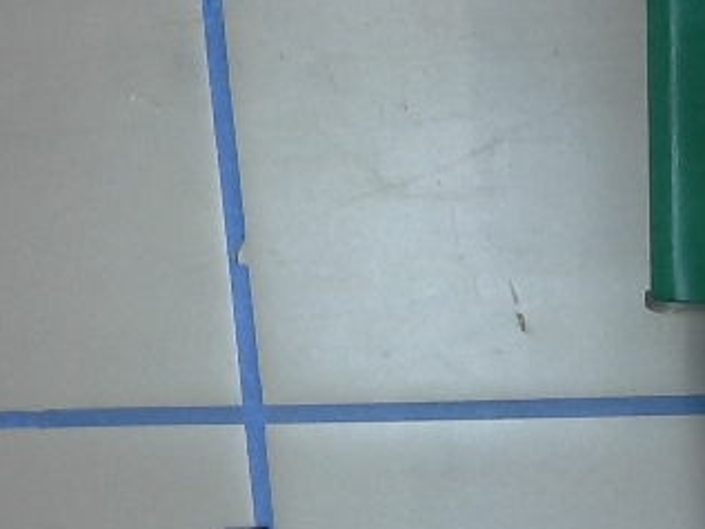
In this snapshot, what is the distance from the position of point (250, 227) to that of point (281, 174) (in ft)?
0.104

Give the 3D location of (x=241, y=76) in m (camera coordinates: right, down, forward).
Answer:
(-0.053, -0.090, 0.499)

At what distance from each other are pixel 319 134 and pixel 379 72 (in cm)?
4.2

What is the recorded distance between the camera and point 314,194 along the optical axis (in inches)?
19.89

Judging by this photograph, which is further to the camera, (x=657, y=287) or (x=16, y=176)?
(x=16, y=176)

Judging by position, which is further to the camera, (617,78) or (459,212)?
(459,212)

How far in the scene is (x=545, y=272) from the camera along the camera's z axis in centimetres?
48.7

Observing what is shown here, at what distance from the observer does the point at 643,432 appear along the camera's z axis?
495 millimetres

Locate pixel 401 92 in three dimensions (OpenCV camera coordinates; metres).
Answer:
(0.023, -0.081, 0.482)

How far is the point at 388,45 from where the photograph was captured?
478 mm

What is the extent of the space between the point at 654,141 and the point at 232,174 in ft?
0.700

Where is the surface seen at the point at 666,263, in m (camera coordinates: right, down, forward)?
(0.124, 0.000, 0.400)

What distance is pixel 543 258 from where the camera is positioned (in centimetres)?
48.5

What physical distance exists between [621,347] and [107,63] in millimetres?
283

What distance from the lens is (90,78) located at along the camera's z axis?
51.8 cm

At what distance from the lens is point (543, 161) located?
47.4cm

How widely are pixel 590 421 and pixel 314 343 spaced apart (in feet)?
0.463

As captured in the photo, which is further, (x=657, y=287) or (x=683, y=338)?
(x=683, y=338)

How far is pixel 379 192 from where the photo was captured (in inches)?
19.57

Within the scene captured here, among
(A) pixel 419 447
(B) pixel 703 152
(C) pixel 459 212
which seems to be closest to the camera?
(B) pixel 703 152

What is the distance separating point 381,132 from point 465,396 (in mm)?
137

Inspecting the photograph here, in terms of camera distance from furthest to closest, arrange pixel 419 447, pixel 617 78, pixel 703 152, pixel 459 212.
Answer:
pixel 419 447, pixel 459 212, pixel 617 78, pixel 703 152

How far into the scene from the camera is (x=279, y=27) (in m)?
0.489
